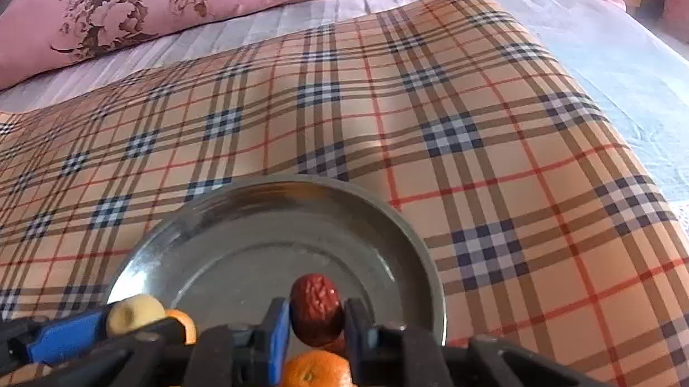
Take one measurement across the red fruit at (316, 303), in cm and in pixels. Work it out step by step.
True span ≈ 2.5 cm
Edges: (314, 273), (319, 346)
Apparent span = √((319 − 314)² + (346 − 273)²) = 73 px
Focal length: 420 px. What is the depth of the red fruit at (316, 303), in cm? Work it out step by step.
Depth = focal length × true span ÷ apparent span = 420 × 2.5 ÷ 73 = 14.4 cm
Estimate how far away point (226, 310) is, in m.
0.26
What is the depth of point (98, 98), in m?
0.54
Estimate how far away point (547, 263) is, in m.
0.21
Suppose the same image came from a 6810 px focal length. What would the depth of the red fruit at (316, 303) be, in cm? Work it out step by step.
Depth = focal length × true span ÷ apparent span = 6810 × 2.5 ÷ 73 = 233.2 cm
